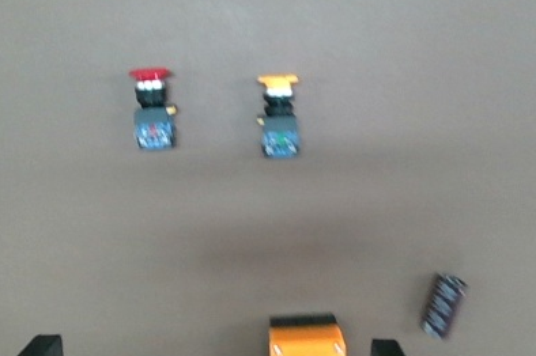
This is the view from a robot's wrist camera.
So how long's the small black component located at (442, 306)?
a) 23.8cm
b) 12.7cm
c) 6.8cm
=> c) 6.8cm
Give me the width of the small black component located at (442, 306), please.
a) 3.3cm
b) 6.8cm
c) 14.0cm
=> a) 3.3cm
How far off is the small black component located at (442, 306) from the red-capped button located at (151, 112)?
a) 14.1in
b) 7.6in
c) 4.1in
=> a) 14.1in
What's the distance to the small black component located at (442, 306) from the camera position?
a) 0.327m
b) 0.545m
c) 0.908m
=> b) 0.545m
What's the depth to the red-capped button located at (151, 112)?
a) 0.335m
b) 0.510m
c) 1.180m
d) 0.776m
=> b) 0.510m
